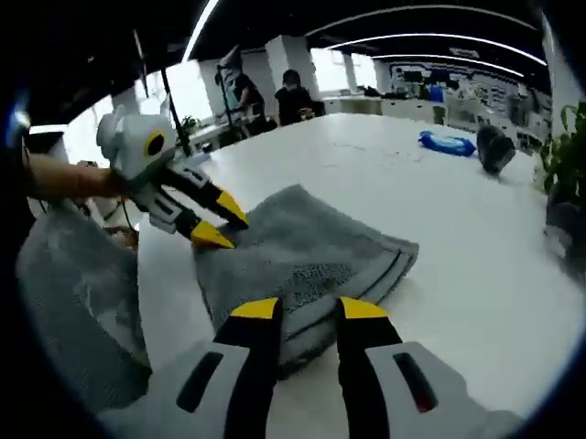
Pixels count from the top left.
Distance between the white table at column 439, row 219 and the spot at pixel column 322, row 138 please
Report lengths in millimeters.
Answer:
Around 491 mm
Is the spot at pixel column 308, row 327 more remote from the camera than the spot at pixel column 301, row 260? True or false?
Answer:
False
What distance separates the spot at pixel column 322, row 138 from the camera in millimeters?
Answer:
Around 615 mm
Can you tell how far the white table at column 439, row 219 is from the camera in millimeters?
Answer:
Around 218 mm
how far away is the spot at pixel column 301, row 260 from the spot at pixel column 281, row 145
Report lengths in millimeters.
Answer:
Around 530 mm
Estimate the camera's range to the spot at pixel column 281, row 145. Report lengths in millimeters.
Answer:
Around 613 mm
